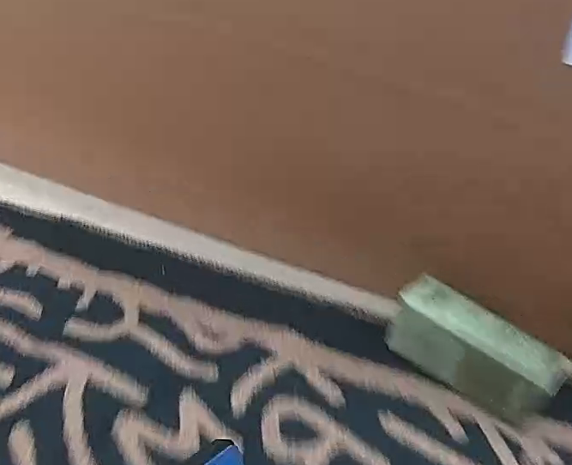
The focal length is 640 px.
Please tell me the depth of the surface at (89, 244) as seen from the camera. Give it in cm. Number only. 28.5
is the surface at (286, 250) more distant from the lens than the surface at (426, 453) yep
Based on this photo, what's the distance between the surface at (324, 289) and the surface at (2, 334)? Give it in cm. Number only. 13.5
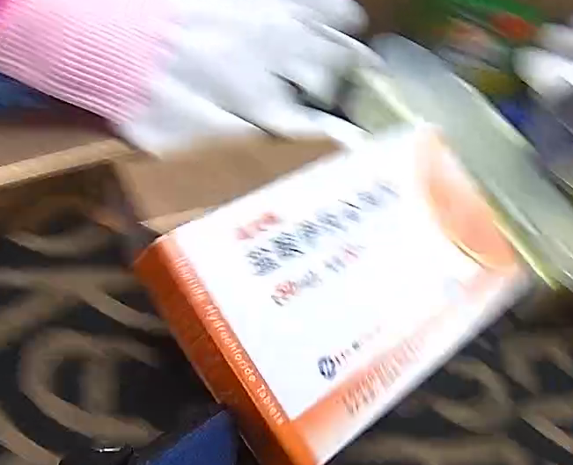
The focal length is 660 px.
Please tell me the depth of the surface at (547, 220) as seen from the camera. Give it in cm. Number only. 22.4
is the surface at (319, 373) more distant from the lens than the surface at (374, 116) nope
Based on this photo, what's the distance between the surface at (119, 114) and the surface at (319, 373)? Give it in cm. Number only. 10.0
